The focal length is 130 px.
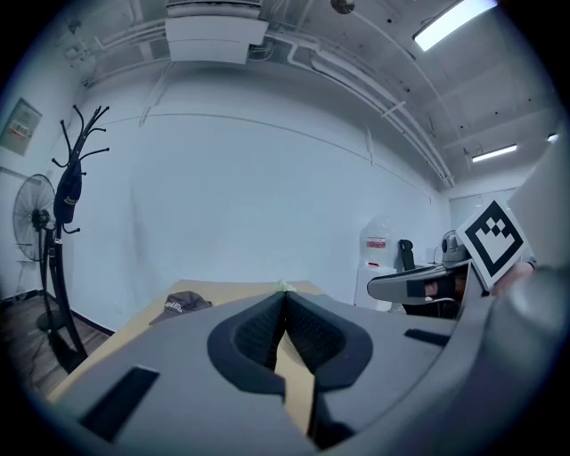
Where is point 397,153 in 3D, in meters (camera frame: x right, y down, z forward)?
(2.439, -1.622, 2.287)

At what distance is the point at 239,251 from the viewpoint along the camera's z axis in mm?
1060

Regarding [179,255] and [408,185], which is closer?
[179,255]

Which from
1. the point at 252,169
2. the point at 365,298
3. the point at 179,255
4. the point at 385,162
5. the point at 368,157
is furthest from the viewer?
the point at 385,162

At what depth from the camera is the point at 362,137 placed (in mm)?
1839

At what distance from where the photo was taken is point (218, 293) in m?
0.776

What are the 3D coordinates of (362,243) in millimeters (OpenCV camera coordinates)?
(937, 206, 1544)

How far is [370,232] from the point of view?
1.467m

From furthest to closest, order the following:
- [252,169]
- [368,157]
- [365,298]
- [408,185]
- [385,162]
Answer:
[408,185] → [385,162] → [368,157] → [365,298] → [252,169]

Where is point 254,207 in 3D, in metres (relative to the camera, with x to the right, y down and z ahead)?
(-0.279, -0.163, 1.133)

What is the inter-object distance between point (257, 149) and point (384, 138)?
267.8 centimetres

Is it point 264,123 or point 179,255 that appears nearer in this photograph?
point 179,255

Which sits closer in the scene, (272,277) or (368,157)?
(272,277)

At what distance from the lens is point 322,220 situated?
1375mm

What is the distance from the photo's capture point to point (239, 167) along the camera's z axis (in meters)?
1.108

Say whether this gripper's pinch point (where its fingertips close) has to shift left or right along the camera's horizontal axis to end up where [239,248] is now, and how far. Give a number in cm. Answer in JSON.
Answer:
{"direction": "left", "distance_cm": 39.7}

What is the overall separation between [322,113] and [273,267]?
210.2 centimetres

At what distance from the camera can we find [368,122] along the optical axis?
197.8 centimetres

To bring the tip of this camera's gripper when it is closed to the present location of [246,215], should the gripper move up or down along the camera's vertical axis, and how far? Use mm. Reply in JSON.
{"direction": "up", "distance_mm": 153}

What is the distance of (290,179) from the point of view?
1.278m

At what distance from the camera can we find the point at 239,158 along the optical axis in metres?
1.112

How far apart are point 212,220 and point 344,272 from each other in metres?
1.439

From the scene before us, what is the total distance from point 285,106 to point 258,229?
1.536 m

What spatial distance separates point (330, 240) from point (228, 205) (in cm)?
105.5

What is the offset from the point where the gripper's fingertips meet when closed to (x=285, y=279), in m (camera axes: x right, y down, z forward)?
(-0.022, 0.420, 1.072)

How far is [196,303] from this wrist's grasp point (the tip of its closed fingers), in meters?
0.705

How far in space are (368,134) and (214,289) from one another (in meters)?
3.032
